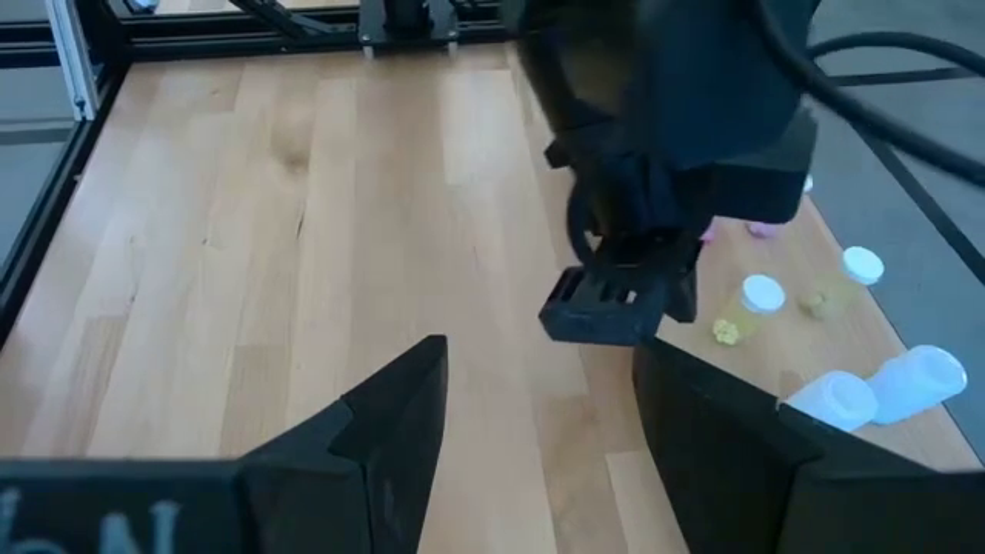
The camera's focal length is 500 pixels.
Operator: How far do the arm's fingertips sit from the small whitish cylindrical bottle at (757, 302), in centimeters?
Robot: From the end effector fingertips to the small whitish cylindrical bottle at (757, 302) it is 26.8 cm.
